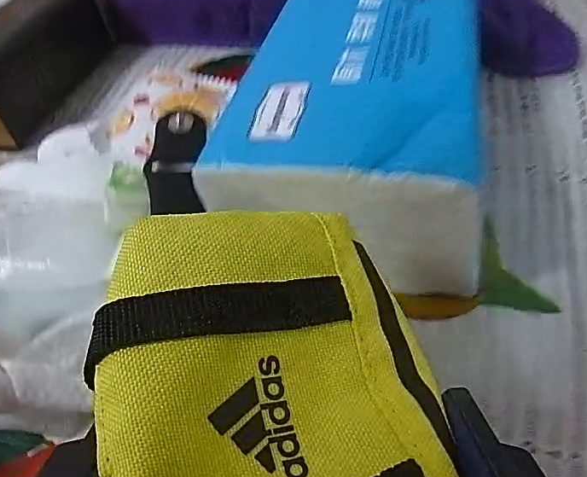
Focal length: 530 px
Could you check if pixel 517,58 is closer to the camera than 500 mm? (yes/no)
Yes

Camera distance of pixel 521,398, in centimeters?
Roughly 14.5 cm.

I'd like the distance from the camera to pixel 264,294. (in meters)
0.109 m or so.

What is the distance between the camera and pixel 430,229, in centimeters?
Around 15.2 cm.

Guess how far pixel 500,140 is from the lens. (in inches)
The camera is 8.7 in from pixel 500,140.

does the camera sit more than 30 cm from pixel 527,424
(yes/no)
No

